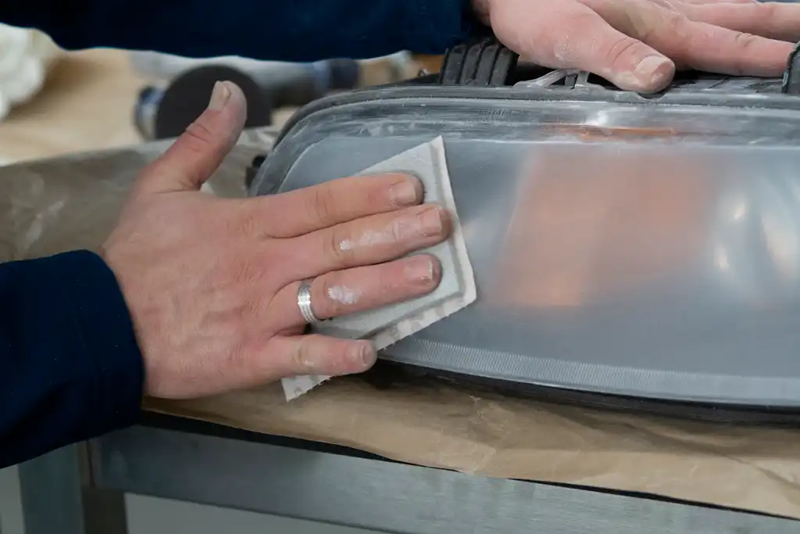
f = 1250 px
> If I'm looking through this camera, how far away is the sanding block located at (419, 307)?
Estimated at 25.0 inches.
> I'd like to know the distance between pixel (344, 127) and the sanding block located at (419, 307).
Straight line: 4.0 inches.
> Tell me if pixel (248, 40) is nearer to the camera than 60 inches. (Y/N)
Y.
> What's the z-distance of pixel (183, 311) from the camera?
It's roughly 25.4 inches from the lens.
